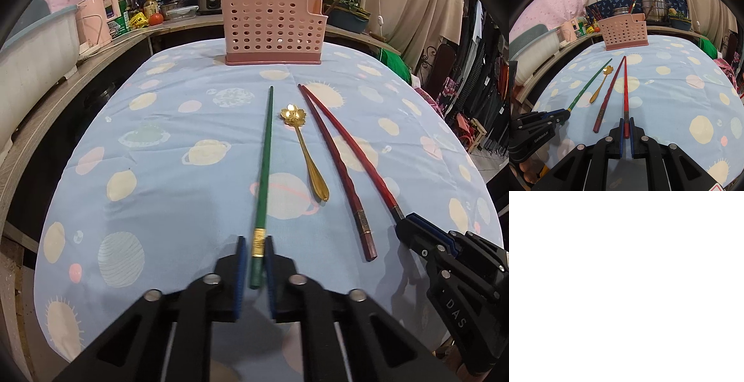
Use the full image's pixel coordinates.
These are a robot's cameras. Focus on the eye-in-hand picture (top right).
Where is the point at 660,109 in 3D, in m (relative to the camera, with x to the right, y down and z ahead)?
(0.051, 0.016, 0.133)

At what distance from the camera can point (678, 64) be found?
199mm

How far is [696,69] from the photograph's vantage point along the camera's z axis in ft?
0.586

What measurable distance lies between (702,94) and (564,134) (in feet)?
0.898

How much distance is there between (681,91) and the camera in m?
0.146

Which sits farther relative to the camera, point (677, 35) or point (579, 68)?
point (677, 35)

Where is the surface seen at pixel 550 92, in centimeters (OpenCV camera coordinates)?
(-26.7, -2.4, 23.6)

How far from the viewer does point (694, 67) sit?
18.4 cm

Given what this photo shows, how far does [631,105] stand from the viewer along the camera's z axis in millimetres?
148

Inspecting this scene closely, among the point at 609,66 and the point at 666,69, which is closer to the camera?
the point at 666,69

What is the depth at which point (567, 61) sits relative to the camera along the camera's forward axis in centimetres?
58.5

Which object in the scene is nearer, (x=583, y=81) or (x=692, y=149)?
(x=692, y=149)

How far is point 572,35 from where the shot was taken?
0.583 metres

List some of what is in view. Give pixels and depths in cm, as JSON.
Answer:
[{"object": "bright red chopstick", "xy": [626, 94], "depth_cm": 16.2}]

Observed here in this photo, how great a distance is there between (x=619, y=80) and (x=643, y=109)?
0.292ft

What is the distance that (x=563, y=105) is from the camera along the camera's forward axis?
7.03 inches

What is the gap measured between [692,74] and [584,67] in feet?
1.075

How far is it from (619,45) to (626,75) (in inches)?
8.48
